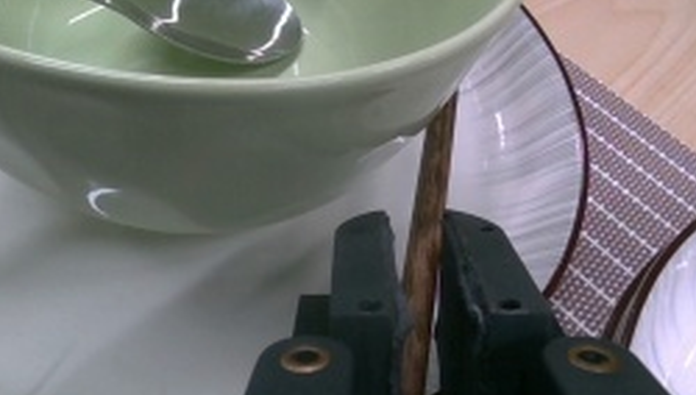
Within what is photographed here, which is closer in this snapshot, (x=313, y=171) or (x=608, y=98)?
(x=313, y=171)

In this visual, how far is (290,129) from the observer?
0.270ft

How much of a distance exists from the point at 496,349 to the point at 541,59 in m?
0.11

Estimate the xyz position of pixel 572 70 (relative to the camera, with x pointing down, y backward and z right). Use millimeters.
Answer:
(-45, -214, 79)

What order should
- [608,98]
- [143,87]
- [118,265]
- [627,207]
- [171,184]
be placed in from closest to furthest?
[143,87] < [171,184] < [118,265] < [627,207] < [608,98]

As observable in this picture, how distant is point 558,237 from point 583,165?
22 mm

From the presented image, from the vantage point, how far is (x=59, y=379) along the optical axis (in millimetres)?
119

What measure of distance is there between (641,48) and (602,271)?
0.11 m

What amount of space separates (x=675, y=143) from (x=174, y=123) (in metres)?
0.18

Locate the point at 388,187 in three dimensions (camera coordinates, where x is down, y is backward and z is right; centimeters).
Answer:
(-0.3, -16.6, 1.1)

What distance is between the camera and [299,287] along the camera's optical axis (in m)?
0.14

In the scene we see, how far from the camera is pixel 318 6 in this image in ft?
0.55

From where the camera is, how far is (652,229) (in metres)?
0.17

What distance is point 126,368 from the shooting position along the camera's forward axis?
0.12 meters

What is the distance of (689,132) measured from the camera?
207 mm

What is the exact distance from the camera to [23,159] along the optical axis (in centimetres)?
9.1

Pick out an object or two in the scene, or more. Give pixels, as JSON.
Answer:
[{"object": "thin brown chopstick", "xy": [418, 310]}, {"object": "metal spoon", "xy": [182, 9]}, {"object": "green bowl", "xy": [182, 70]}]

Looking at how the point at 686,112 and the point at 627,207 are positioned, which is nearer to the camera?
the point at 627,207
